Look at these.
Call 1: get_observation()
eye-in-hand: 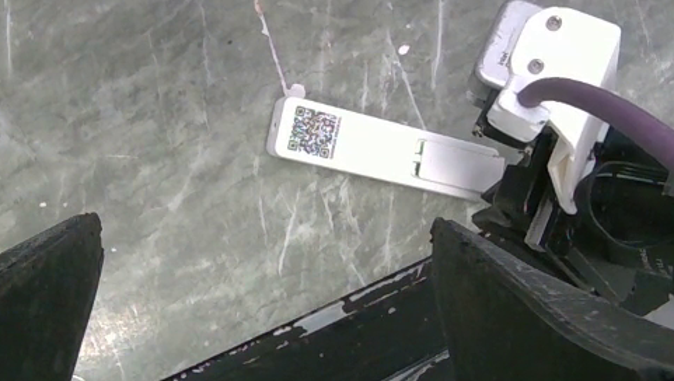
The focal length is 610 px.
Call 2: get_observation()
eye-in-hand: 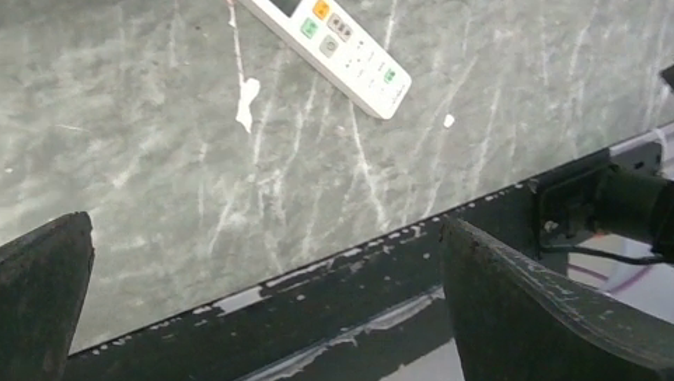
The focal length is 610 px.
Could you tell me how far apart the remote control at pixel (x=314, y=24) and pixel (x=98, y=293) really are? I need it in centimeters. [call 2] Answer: Just about 20cm.
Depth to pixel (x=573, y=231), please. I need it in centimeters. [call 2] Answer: Maybe 59cm.
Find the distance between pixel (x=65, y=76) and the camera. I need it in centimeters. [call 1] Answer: I'd say 31cm.
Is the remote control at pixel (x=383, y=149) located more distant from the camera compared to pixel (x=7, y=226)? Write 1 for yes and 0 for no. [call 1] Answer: 1
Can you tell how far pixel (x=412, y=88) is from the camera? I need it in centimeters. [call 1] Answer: Depth: 39cm.
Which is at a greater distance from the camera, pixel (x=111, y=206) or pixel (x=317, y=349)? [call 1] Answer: Pixel (x=317, y=349).
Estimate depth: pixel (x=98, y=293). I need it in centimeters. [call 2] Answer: About 34cm.
